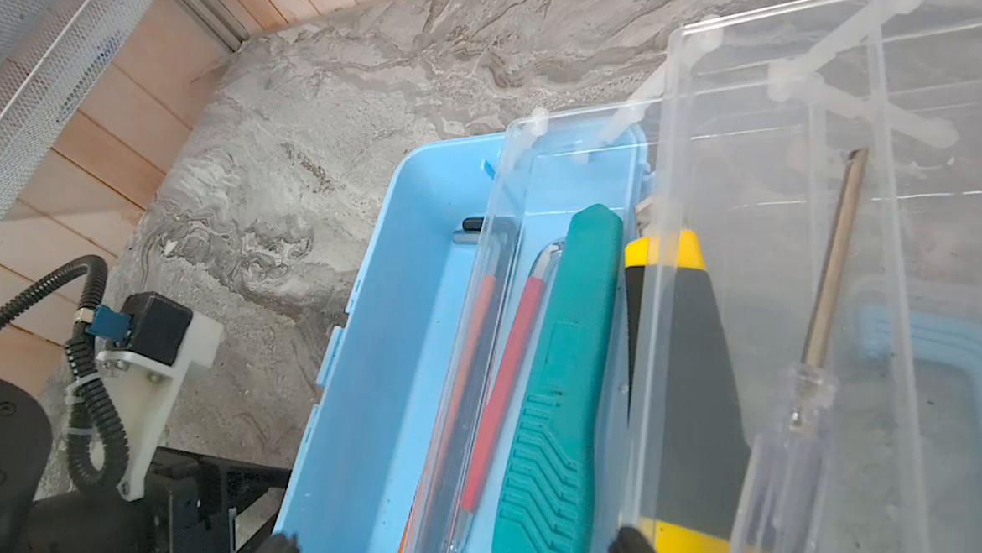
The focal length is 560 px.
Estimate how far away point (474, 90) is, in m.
0.47
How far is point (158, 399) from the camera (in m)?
0.28
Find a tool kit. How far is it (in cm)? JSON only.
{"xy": [401, 287], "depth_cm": 35.0}
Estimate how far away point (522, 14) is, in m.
0.49
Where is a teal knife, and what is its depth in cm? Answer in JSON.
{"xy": [556, 400], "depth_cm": 21.3}
